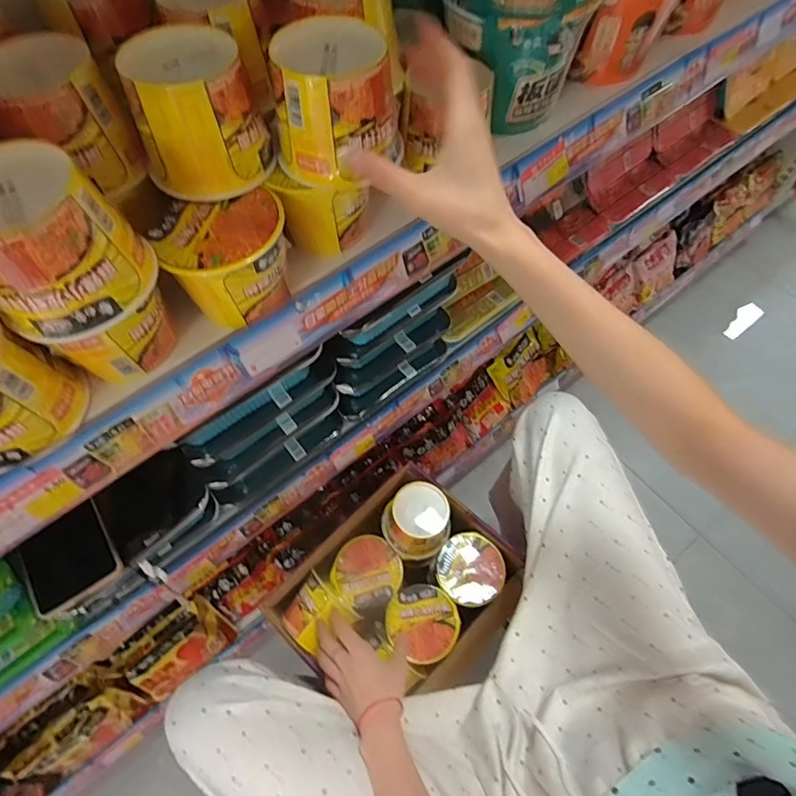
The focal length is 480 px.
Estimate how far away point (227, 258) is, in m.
0.342
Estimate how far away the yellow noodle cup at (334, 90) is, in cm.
34.4
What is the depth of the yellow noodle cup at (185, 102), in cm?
34.3
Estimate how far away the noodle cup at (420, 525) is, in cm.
69.0
